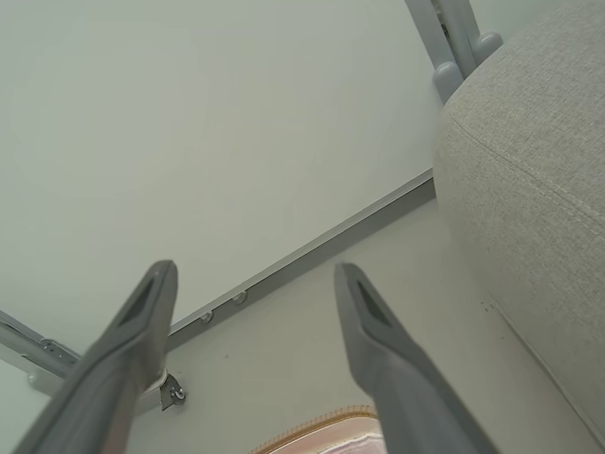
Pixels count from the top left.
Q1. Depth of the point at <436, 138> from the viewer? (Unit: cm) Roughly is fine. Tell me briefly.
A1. The depth is 44cm.

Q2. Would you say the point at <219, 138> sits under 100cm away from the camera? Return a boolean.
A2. true

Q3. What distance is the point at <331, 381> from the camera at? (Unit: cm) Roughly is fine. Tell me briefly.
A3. It's about 67cm away.

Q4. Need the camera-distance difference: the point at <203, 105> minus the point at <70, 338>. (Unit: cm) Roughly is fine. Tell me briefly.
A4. That's about -21cm.

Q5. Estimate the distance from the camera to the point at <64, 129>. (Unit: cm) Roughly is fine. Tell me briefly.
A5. I'd estimate 63cm.

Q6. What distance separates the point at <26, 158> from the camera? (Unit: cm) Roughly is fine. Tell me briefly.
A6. The depth is 64cm.

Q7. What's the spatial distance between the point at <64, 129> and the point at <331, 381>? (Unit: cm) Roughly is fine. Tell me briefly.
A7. Somewhere around 62cm.

